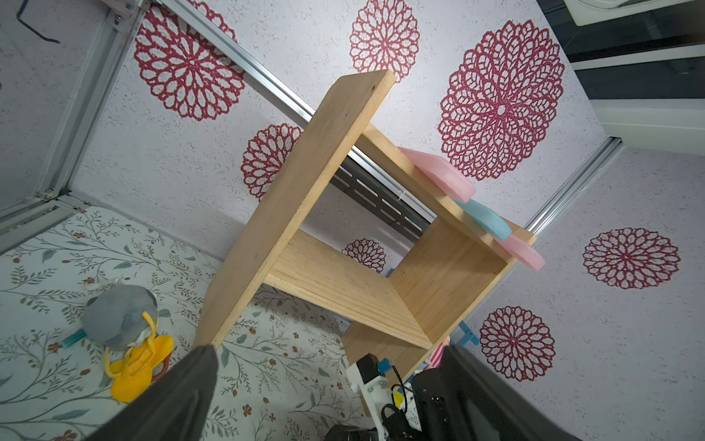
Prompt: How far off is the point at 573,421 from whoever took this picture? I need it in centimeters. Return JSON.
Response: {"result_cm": 62.5}

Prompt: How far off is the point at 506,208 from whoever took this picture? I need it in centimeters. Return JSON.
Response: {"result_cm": 82.0}

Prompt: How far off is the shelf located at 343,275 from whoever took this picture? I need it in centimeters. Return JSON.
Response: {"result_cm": 49.3}

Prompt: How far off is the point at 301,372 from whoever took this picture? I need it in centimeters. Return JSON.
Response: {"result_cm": 50.6}

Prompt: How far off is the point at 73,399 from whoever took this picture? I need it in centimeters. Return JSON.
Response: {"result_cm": 27.6}

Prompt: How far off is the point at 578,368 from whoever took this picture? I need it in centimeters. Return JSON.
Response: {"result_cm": 65.6}

